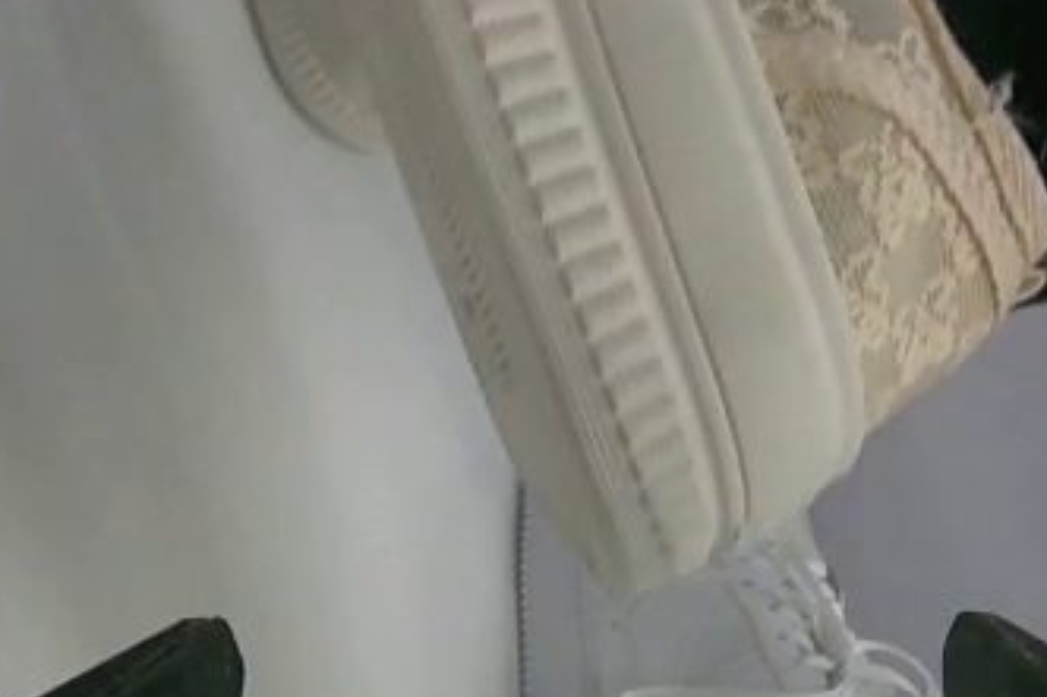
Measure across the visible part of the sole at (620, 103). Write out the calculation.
Real span ≈ 4.8 cm
Opposite edges: (403, 178), (755, 57)
Span in pixels = √((755 − 403)² + (178 − 57)²) = 372 px
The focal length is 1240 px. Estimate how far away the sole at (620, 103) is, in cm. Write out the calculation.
Distance = focal length × real span ÷ span in pixels = 1240 × 4.8 ÷ 372 = 16.0 cm
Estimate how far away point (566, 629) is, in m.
0.470
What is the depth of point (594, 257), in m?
0.153
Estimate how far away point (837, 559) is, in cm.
64.7
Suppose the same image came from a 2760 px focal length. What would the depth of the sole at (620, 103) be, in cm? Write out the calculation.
Distance = focal length × real span ÷ span in pixels = 2760 × 4.8 ÷ 372 = 35.6 cm
